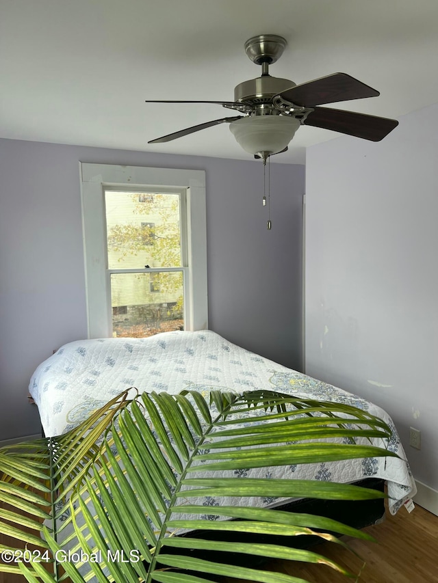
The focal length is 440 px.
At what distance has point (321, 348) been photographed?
3496mm

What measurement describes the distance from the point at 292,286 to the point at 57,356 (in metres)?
2.20

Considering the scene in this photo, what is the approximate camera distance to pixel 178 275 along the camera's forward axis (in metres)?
3.78

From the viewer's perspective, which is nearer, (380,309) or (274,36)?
(274,36)

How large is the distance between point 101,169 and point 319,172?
1657 mm

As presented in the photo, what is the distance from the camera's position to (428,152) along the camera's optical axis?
252 cm

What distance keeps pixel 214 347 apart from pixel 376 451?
9.63 ft

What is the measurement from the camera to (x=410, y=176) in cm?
264

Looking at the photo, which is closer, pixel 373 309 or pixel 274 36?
pixel 274 36

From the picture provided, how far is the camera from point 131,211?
3566mm

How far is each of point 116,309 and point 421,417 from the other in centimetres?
231

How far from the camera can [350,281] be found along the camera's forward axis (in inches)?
125

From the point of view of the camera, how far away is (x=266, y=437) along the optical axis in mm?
610

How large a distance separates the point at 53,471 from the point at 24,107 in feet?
7.26

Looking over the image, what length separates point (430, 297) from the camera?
8.36 ft

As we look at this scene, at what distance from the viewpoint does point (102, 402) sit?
240cm

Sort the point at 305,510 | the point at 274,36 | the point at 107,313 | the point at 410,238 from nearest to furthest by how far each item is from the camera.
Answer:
the point at 274,36 < the point at 305,510 < the point at 410,238 < the point at 107,313

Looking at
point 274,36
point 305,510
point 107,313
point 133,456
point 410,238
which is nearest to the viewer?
point 133,456

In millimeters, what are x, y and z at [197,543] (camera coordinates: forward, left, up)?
(565, 27, -321)

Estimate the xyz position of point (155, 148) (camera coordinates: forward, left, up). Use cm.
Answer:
(342, 49, 110)

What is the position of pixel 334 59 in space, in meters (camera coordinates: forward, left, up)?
(1.89, -0.49, 0.99)

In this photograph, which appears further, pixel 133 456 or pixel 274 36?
pixel 274 36

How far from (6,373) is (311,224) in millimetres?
2542
